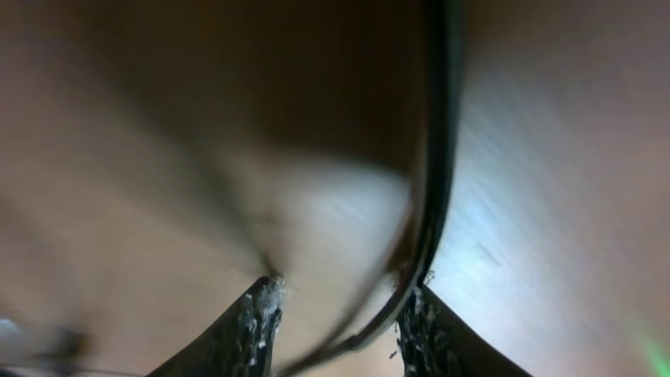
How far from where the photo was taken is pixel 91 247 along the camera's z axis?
86 mm

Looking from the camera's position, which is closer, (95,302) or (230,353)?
(230,353)

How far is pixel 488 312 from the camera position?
0.102 meters

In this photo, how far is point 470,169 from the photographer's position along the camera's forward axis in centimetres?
6.3

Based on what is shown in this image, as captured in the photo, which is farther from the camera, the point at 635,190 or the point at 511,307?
the point at 511,307

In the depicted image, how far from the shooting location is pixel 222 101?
5.7 centimetres

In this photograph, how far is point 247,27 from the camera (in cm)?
4.9

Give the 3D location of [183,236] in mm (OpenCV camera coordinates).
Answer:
(-36, 12, 81)

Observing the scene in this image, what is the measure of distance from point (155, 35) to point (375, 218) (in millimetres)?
52

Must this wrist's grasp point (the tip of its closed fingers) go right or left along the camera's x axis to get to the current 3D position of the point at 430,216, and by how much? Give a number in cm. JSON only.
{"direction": "right", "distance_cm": 2.1}

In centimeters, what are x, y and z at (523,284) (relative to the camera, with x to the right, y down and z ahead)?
(5.2, 2.6, 9.0)

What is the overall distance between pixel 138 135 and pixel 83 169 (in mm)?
18

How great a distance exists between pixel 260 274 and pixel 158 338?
6.7cm

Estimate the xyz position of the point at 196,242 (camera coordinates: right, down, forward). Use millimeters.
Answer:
(-33, 14, 83)

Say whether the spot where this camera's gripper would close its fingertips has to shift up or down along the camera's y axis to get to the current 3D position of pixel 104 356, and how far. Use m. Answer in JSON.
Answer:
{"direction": "down", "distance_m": 0.037}

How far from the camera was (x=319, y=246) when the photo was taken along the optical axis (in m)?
0.081

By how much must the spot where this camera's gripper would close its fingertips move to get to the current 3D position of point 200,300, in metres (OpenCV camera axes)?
(-0.040, 0.000, 0.009)

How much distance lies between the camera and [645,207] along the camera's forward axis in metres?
0.070

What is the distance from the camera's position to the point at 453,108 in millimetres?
55

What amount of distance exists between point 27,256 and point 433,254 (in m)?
0.108

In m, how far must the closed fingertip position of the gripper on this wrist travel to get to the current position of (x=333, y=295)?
0.004

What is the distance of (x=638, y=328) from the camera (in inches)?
4.18

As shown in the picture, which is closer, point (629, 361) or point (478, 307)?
point (478, 307)

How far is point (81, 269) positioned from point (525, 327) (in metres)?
0.135

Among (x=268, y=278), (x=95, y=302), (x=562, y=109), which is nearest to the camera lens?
(x=562, y=109)

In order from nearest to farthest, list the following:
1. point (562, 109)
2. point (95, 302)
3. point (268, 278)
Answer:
point (562, 109) < point (268, 278) < point (95, 302)
